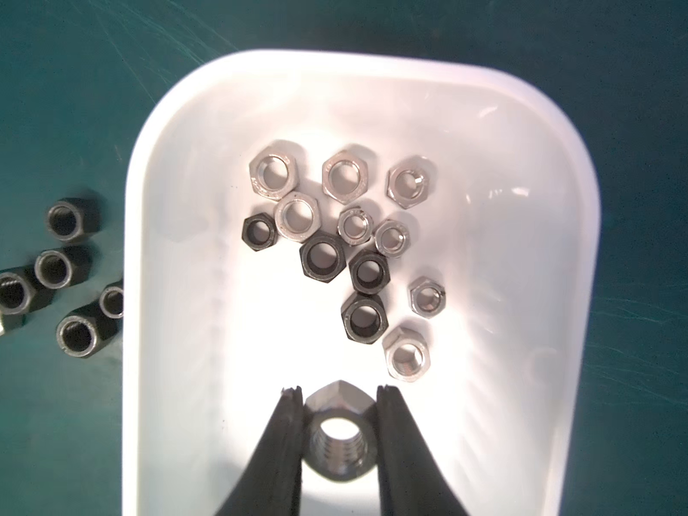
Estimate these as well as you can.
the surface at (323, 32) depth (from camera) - 15.3 cm.
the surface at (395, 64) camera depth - 9.8 cm.
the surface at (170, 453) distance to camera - 12.4 cm.
